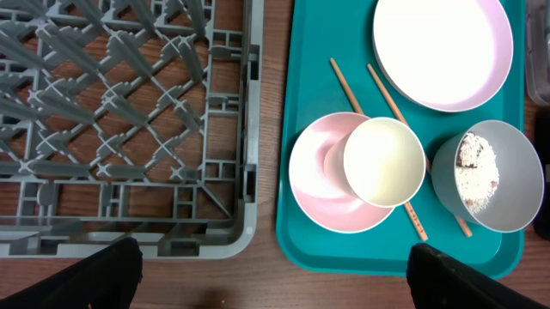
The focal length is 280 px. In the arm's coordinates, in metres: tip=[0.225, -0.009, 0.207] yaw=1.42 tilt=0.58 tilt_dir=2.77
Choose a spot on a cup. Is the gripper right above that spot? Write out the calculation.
Cup: at (384, 161)
Spot straight below the gripper: (252, 216)
Error right in the image ≈ 0.118 m
Error up in the image ≈ 0.045 m
Image right, in the arm's axes = (cos(yaw), sin(yaw)) = (cos(1.42), sin(1.42)) = (0.150, 0.989)
Image up, in the arm's axes = (-sin(yaw), cos(yaw)) = (-0.989, 0.150)
Move = error right × image right + error up × image up = 0.118 × (0.150, 0.989) + 0.045 × (-0.989, 0.150) = (-0.027, 0.123) m
New position = tip + move = (0.225, -0.009) + (-0.027, 0.123) = (0.198, 0.114) m
Distance to move = √((-0.027)² + 0.123²) = 0.126 m
Lined up (within 0.02 m)? 0.126 ≥ 0.02, so no
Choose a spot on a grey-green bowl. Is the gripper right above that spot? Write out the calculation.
Grey-green bowl: at (490, 184)
Spot straight below the gripper: (252, 216)
Error right in the image ≈ 0.292 m
Error up in the image ≈ 0.026 m
Image right, in the arm's axes = (cos(yaw), sin(yaw)) = (cos(1.42), sin(1.42)) = (0.150, 0.989)
Image up, in the arm's axes = (-sin(yaw), cos(yaw)) = (-0.989, 0.150)
Move = error right × image right + error up × image up = 0.292 × (0.150, 0.989) + 0.026 × (-0.989, 0.150) = (0.018, 0.293) m
New position = tip + move = (0.225, -0.009) + (0.018, 0.293) = (0.243, 0.284) m
Distance to move = √(0.018² + 0.293²) = 0.294 m
Lined up (within 0.02 m)? 0.294 ≥ 0.02, so no
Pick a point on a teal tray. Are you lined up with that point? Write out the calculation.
Teal tray: at (309, 103)
Spot straight below the gripper: (252, 216)
Error right in the image ≈ 0.070 m
Error up in the image ≈ 0.118 m
Image right, in the arm's axes = (cos(yaw), sin(yaw)) = (cos(1.42), sin(1.42)) = (0.150, 0.989)
Image up, in the arm's axes = (-sin(yaw), cos(yaw)) = (-0.989, 0.150)
Move = error right × image right + error up × image up = 0.070 × (0.150, 0.989) + 0.118 × (-0.989, 0.150) = (-0.106, 0.087) m
New position = tip + move = (0.225, -0.009) + (-0.106, 0.087) = (0.119, 0.078) m
Distance to move = √((-0.106)² + 0.087²) = 0.137 m
Lined up (within 0.02 m)? 0.137 ≥ 0.02, so no
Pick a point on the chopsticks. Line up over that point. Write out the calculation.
Chopsticks: at (345, 86)
Spot straight below the gripper: (252, 216)
Error right in the image ≈ 0.110 m
Error up in the image ≈ 0.139 m
Image right, in the arm's axes = (cos(yaw), sin(yaw)) = (cos(1.42), sin(1.42)) = (0.150, 0.989)
Image up, in the arm's axes = (-sin(yaw), cos(yaw)) = (-0.989, 0.150)
Move = error right × image right + error up × image up = 0.110 × (0.150, 0.989) + 0.139 × (-0.989, 0.150) = (-0.121, 0.130) m
New position = tip + move = (0.225, -0.009) + (-0.121, 0.130) = (0.104, 0.121) m
Distance to move = √((-0.121)² + 0.130²) = 0.178 m
Lined up before the move (within 0.02 m)? 0.178 ≥ 0.02, so no
